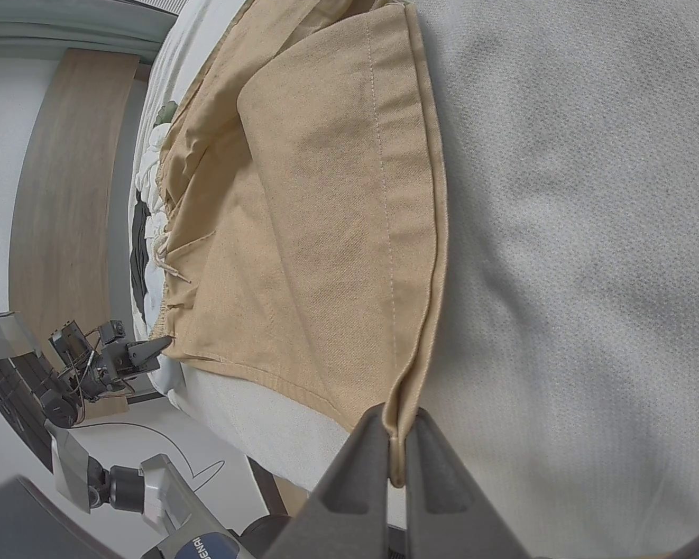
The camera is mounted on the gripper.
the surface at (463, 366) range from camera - 114 millimeters.
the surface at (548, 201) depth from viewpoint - 83 millimeters.
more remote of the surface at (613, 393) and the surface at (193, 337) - The surface at (193, 337).
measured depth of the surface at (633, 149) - 56 millimeters.
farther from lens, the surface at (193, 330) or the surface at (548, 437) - The surface at (193, 330).
